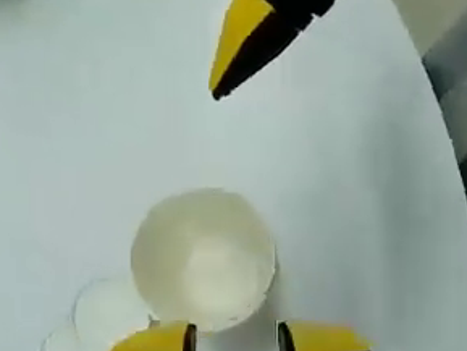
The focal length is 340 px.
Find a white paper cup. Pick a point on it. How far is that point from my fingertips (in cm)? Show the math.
Where the fingertips would meet: at (225, 296), depth ~ 12.4 cm
White paper cup: at (204, 246), depth ~ 17.7 cm
Forward = object depth - fingertip depth = 17.7 - 12.4 = 5.3 cm
Right of the fingertips ~ -1.2 cm
Down from the fingertips ~ -0.7 cm
Straight-line distance = sqrt(forward**2 + right**2 + down**2) = sqrt(5.3**2 + (-1.2)**2 + (-0.7)**2) = 5.5 cm
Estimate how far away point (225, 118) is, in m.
0.315
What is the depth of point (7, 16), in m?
0.463
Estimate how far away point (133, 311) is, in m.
0.178
